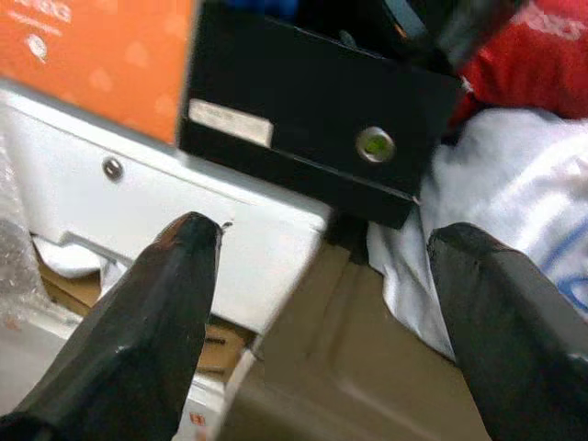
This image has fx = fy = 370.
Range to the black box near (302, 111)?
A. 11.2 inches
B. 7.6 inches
A
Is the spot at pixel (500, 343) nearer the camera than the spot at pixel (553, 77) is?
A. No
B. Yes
B
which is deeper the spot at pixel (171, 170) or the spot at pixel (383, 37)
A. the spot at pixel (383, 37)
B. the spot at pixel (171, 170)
B
